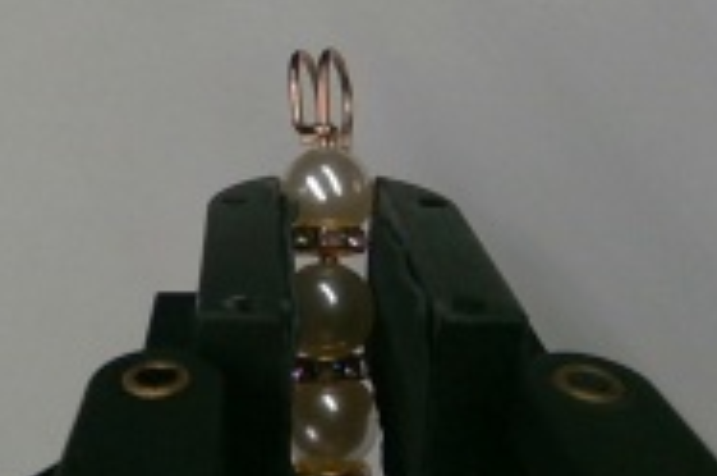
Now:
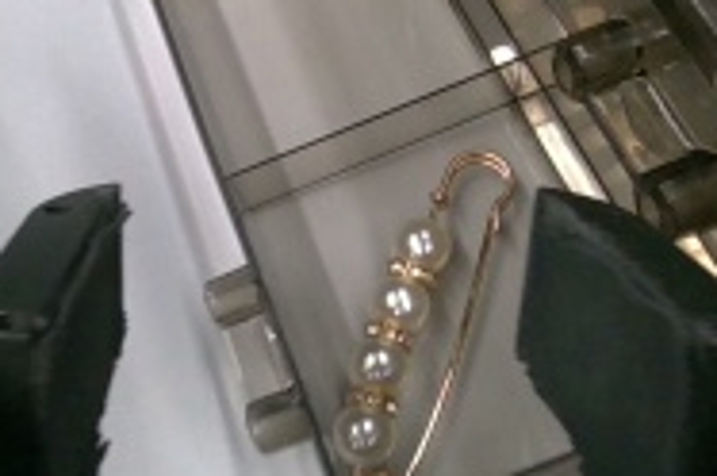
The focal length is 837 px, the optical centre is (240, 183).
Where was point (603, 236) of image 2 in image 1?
on the gripper
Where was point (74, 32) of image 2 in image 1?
out of view
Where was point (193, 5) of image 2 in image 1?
out of view
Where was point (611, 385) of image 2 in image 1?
on the gripper
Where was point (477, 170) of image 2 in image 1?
out of view
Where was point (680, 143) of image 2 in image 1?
out of view
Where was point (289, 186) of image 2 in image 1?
out of view
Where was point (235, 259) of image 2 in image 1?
out of view
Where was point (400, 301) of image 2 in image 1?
out of view
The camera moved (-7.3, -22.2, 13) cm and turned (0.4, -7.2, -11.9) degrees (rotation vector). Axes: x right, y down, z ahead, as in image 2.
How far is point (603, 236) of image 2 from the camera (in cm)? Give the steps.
Match in image 1: it moves with the camera, so can't triangulate
Depth: about 8.3 cm
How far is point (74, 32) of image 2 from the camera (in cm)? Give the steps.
Match in image 1: out of view, so can't triangulate
Depth: about 21.9 cm
